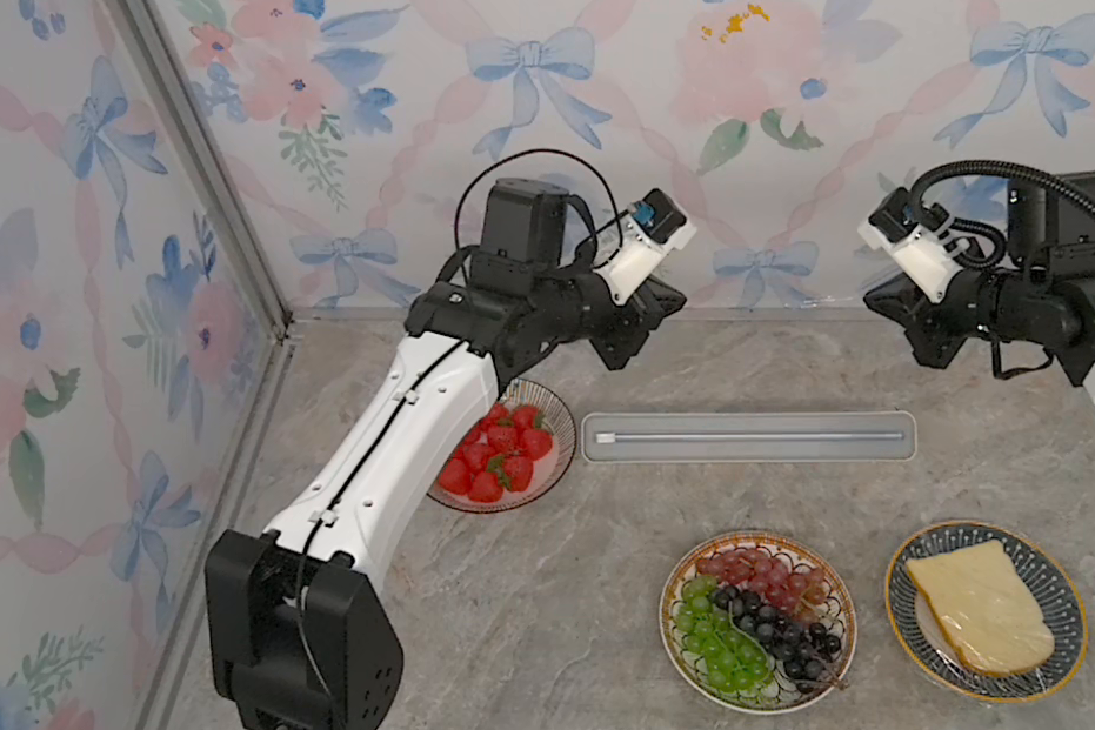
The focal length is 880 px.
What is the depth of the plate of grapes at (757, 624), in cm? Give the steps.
Real size: about 21.0 cm
Opposite edges: (656, 624), (858, 624)
Apparent size = 858 - 656 = 202 px
Depth = focal length * real size / apparent size = 880 * 21.0 / 202 = 91.5 cm
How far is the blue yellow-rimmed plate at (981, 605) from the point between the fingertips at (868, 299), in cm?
35.3
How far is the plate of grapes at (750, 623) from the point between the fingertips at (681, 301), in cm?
33.7
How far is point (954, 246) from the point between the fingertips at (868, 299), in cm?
13.4
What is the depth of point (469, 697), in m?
0.895
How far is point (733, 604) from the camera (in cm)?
91.2
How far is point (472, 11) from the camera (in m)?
0.941
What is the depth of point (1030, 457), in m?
1.085
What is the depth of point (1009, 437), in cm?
110.9
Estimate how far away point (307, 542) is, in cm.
49.1
